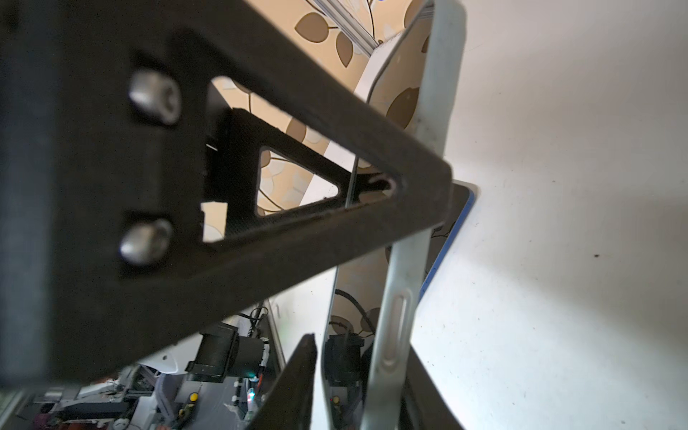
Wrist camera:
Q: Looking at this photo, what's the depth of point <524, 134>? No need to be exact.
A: roughly 23cm
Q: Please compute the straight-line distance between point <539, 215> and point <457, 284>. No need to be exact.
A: roughly 9cm
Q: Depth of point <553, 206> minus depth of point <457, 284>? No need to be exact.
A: roughly -4cm
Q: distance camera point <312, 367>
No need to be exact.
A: roughly 9cm
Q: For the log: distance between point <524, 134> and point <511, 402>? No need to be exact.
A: roughly 21cm
